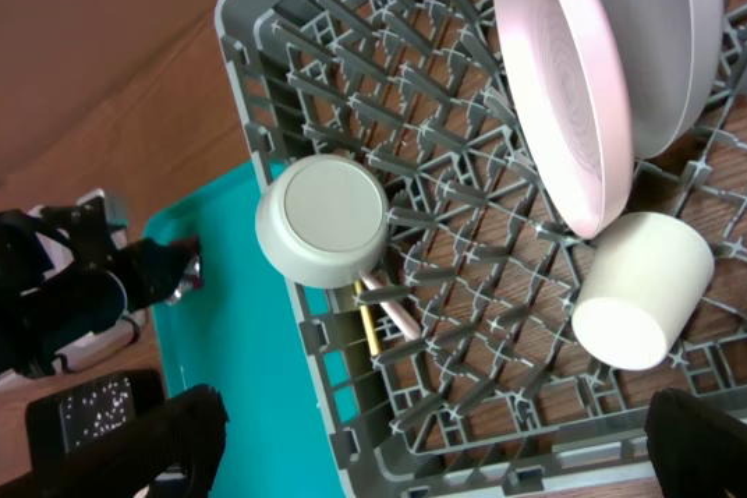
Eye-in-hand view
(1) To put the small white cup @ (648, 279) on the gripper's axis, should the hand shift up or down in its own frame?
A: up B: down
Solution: B: down
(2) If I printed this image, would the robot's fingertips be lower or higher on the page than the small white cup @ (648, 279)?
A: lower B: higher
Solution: A: lower
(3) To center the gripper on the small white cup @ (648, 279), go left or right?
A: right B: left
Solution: A: right
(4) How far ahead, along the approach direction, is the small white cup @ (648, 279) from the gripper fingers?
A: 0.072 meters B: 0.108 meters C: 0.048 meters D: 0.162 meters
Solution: D: 0.162 meters
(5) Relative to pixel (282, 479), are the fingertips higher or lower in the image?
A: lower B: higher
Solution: B: higher
